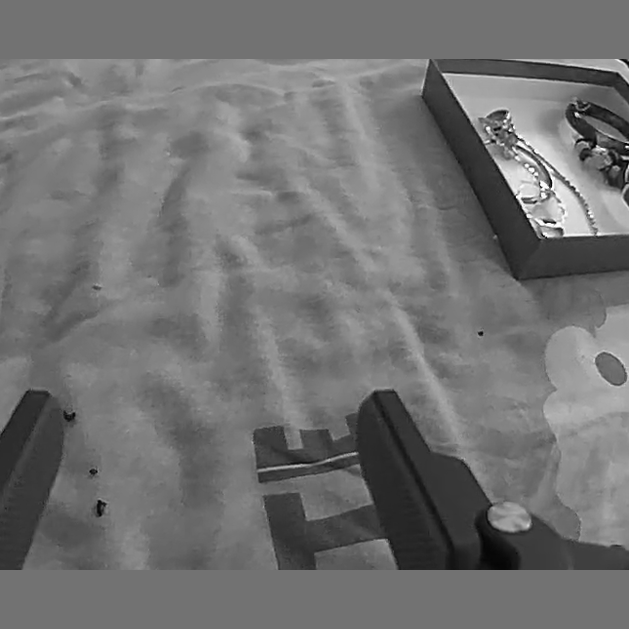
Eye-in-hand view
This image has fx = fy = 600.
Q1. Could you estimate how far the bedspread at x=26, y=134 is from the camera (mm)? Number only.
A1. 361

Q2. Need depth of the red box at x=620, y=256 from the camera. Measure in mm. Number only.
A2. 357

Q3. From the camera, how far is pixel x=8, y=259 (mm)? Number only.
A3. 302

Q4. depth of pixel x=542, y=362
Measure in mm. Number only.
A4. 314

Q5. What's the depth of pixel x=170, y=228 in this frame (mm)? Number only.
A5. 329

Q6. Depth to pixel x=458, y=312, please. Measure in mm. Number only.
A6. 328

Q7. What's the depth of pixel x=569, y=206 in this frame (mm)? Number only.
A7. 408

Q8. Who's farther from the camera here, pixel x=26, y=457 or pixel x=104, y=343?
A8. pixel x=104, y=343

